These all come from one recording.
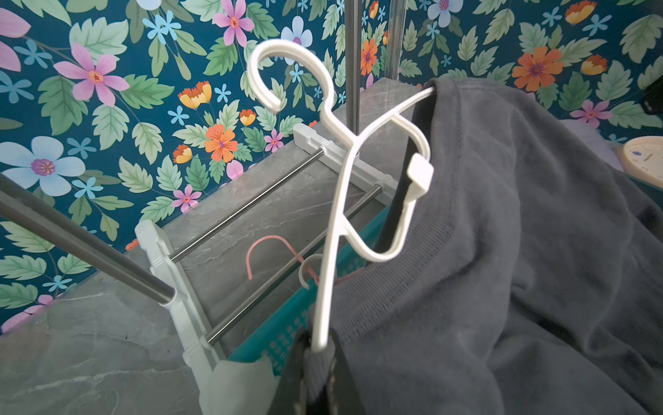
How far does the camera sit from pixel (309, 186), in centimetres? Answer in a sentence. The distance from the camera to pixel (309, 186) is 50.5 centimetres.
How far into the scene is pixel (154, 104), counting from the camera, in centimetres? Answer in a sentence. Pixel (154, 104) is at a depth of 40.2 centimetres.
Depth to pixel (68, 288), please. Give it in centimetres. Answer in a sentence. The scene depth at pixel (68, 288) is 42.8 centimetres.
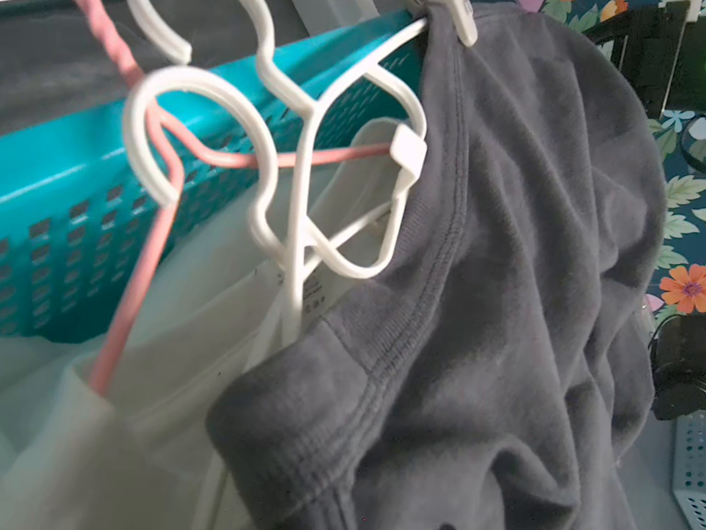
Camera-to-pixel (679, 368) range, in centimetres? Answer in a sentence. From where the picture was taken, pixel (679, 368) is about 39.5 centimetres away.
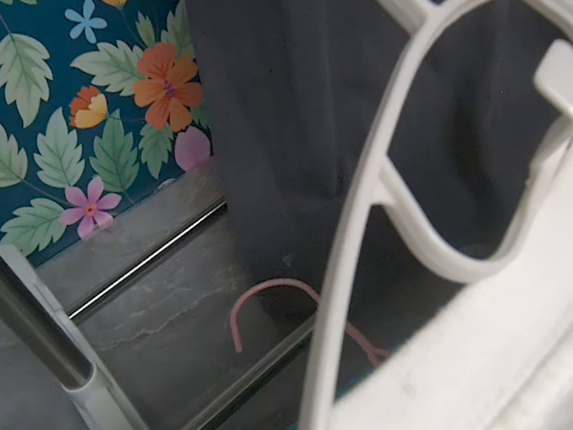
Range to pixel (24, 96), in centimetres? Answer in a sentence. Pixel (24, 96) has a depth from the camera of 51.7 centimetres.
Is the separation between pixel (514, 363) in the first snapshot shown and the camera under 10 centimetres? No.
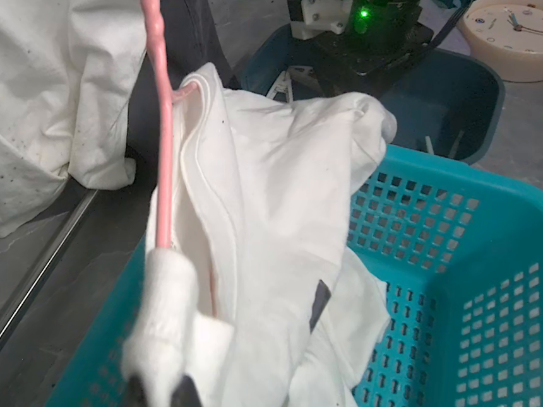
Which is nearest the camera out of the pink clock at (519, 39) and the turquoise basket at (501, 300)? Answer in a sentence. Of the two, the pink clock at (519, 39) and the turquoise basket at (501, 300), the one nearest the camera is the turquoise basket.
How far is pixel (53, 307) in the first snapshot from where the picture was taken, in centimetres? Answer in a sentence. Relative to the camera, pixel (53, 307) in the first snapshot sits at a depth of 40.1 centimetres.
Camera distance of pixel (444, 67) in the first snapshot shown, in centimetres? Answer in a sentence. The depth of pixel (444, 67) in the first snapshot shown is 69.9 centimetres.
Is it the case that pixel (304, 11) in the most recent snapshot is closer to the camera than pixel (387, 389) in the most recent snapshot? No.
